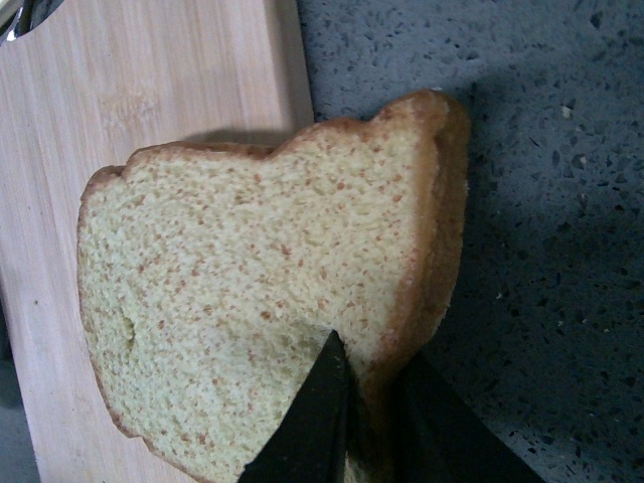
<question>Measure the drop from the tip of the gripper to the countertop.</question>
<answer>The drop is 25 millimetres.</answer>
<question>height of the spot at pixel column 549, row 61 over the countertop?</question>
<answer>It's 0 millimetres up.</answer>
